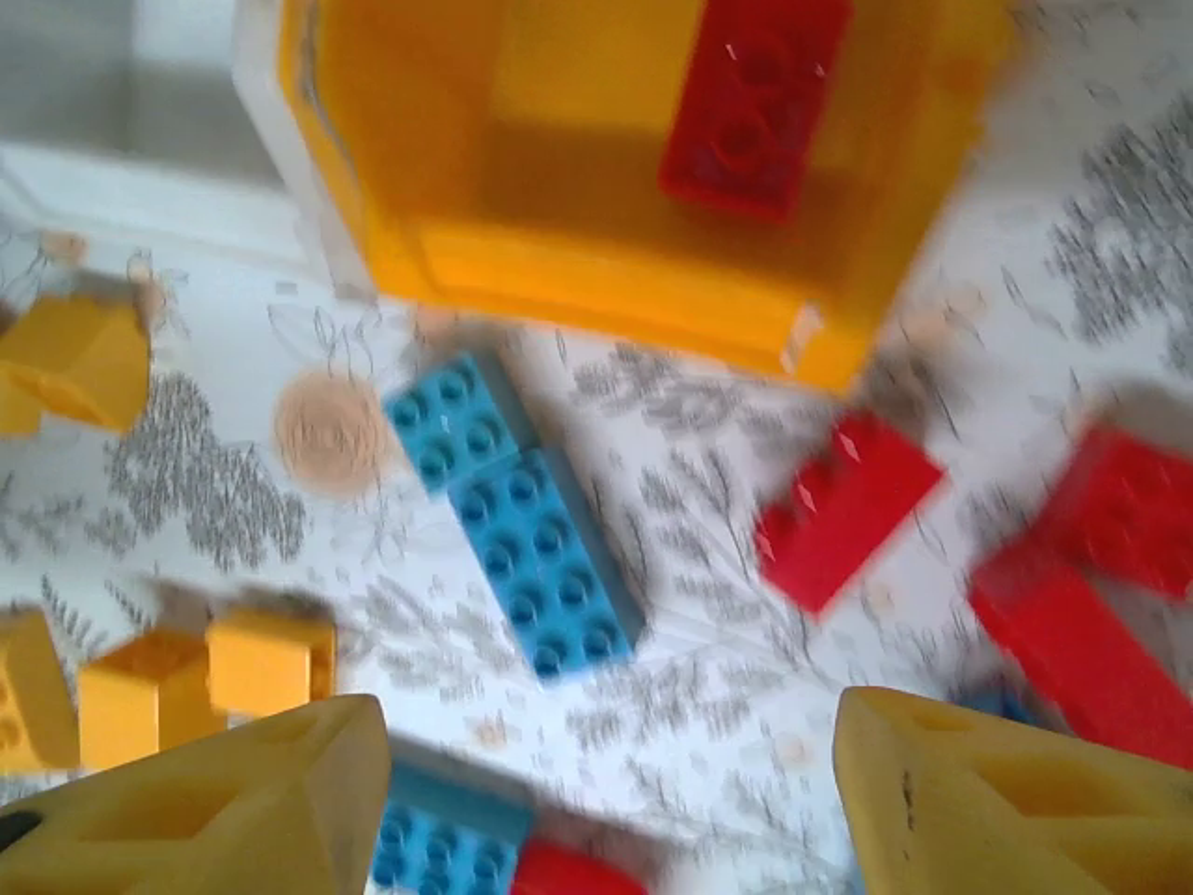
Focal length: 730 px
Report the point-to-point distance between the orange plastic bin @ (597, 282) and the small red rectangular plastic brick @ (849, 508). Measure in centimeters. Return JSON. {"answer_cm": 7.9}
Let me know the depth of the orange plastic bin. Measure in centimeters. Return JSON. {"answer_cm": 16.6}
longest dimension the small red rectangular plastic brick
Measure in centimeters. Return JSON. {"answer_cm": 4.7}
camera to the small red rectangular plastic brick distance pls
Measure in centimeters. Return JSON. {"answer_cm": 17.1}
